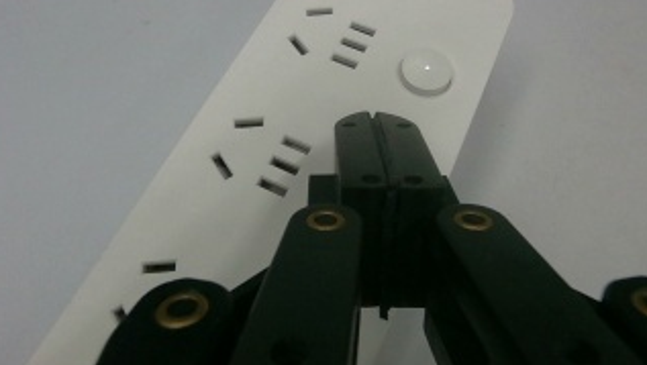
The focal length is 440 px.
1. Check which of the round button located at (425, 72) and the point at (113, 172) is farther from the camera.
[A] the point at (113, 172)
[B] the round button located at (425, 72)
A
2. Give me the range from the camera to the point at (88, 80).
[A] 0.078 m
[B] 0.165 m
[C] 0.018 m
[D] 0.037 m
B
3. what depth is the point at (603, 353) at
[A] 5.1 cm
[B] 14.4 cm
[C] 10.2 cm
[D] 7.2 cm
A
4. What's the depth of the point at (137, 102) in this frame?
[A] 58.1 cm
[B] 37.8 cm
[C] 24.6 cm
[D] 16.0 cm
D
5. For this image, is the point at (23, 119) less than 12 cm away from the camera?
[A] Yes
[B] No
B
